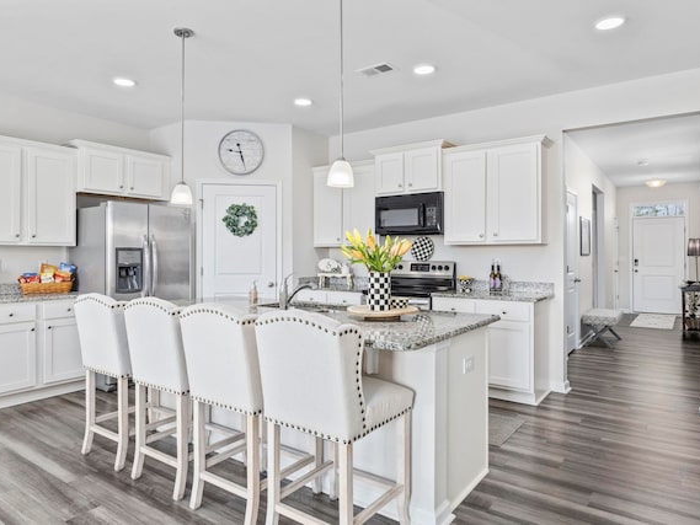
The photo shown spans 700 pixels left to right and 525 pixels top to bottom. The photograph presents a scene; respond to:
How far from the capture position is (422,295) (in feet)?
15.1

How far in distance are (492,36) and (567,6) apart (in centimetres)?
50

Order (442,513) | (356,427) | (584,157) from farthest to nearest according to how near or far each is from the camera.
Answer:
(584,157) > (442,513) > (356,427)

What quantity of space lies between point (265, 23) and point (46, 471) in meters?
2.98

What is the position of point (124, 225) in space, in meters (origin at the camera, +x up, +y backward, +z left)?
(0.34, -4.35, 2.09)

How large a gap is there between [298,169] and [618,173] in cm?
587

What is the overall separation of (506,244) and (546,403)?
141cm

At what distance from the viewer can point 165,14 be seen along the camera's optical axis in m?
2.83

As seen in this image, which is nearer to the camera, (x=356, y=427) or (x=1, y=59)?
(x=356, y=427)

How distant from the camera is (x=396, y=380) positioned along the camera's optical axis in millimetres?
2240

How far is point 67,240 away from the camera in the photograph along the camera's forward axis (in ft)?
14.6

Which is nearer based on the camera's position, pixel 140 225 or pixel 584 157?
pixel 140 225

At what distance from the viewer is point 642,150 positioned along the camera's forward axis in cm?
631

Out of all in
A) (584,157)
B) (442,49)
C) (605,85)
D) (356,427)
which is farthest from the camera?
(584,157)

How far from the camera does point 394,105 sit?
4.57 metres

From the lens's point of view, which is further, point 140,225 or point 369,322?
point 140,225

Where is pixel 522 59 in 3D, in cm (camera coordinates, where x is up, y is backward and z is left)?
(151, -353, -128)

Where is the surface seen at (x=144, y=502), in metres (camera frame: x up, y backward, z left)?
(-1.21, -2.38, 1.04)

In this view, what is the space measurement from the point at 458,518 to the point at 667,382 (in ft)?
11.2

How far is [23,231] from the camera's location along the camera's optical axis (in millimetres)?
4153

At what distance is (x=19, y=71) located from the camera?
3.71 m

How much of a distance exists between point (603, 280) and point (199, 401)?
7.94m

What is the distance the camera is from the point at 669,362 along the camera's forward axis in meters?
5.38
